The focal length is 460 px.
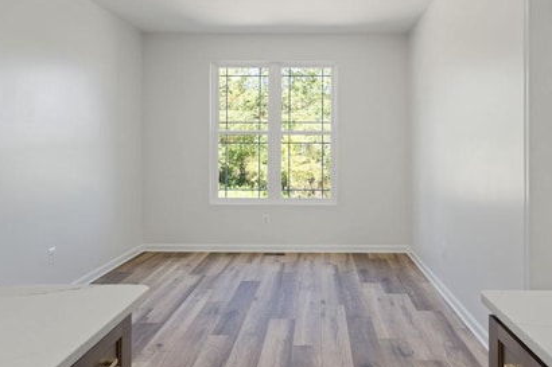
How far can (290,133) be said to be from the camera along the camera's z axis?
5.71m

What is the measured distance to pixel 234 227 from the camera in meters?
5.74

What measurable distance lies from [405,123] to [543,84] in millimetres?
3189

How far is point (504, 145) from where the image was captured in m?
2.59

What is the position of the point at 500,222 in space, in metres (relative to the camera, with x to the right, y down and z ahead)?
(1.34, 0.23, 2.67)

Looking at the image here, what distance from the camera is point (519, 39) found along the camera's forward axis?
2349 mm

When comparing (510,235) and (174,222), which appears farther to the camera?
(174,222)

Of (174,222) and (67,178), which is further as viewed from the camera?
(174,222)

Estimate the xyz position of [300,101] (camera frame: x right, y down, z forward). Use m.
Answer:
(0.32, -1.03, 5.69)

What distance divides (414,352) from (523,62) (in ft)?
6.00

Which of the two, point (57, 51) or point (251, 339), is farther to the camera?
point (57, 51)

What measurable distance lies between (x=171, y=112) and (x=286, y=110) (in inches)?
54.8

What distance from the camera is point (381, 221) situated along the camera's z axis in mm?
5557

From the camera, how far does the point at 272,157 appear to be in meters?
5.76

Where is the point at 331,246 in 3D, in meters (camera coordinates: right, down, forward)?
(0.69, 0.77, 5.64)

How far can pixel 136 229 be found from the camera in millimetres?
5655

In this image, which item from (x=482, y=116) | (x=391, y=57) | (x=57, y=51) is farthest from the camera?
(x=391, y=57)

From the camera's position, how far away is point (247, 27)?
5.24m

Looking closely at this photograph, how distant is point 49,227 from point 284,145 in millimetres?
2804

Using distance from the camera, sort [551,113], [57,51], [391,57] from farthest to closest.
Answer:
[391,57], [57,51], [551,113]

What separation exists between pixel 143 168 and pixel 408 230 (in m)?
3.30

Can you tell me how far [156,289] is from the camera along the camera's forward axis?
169 inches

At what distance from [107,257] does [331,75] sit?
3.25 meters
